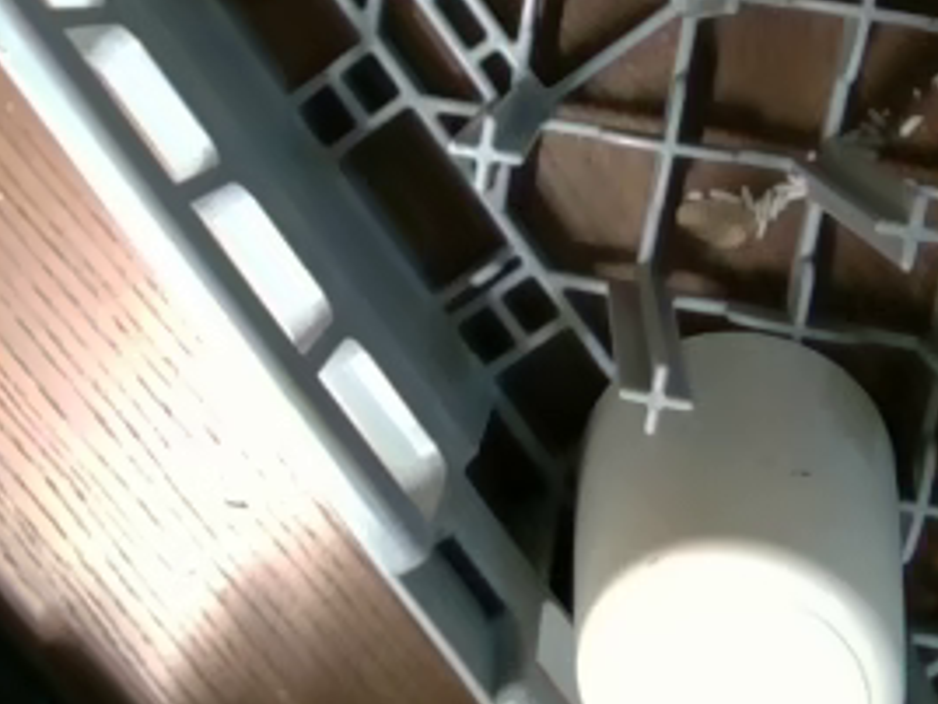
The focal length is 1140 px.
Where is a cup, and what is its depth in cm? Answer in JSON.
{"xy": [736, 586], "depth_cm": 19.8}
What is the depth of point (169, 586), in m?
0.330
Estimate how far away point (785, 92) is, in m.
0.282
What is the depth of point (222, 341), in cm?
20.8
